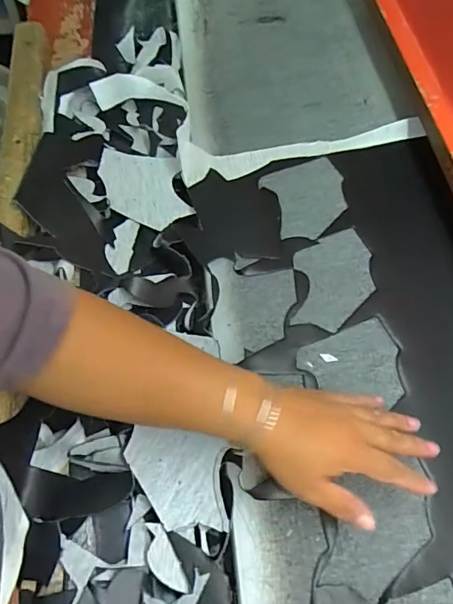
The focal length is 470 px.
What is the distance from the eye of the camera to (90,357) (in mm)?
340

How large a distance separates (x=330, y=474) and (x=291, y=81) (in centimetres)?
56.1

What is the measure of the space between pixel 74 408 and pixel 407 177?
1.658 ft

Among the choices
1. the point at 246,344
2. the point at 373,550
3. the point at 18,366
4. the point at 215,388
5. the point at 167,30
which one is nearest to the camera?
the point at 18,366

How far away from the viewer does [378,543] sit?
1.346 ft

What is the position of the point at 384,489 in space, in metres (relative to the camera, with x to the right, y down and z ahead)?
(0.144, 0.171, 0.428)

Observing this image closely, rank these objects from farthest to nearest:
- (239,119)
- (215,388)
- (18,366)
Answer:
1. (239,119)
2. (215,388)
3. (18,366)

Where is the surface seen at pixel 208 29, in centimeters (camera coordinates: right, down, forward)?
(-2.7, -41.4, 71.2)

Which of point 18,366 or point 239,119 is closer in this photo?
point 18,366

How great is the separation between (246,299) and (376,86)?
15.90 inches

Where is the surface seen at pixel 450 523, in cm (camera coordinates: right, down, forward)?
(20.1, 20.0, 42.3)

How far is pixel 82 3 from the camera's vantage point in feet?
2.333

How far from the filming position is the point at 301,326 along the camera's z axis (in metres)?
0.505

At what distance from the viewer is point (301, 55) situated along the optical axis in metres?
0.710

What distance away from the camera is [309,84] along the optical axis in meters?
0.692

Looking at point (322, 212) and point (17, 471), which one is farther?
point (322, 212)

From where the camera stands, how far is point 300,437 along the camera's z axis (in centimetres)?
36.6

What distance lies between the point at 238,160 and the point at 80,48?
301 mm

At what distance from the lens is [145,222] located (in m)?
0.564

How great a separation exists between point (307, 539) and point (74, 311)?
0.912 feet

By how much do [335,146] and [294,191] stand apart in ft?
0.334

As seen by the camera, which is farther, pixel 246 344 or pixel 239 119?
pixel 239 119

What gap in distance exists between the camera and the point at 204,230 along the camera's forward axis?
54.3 cm
